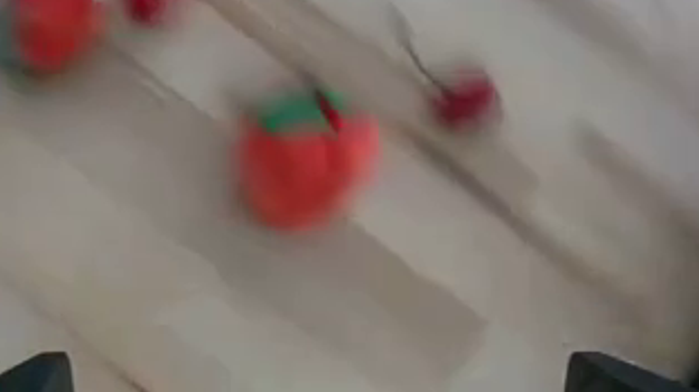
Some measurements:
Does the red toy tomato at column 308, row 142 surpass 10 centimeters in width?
no
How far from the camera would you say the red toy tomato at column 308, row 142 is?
0.234 meters
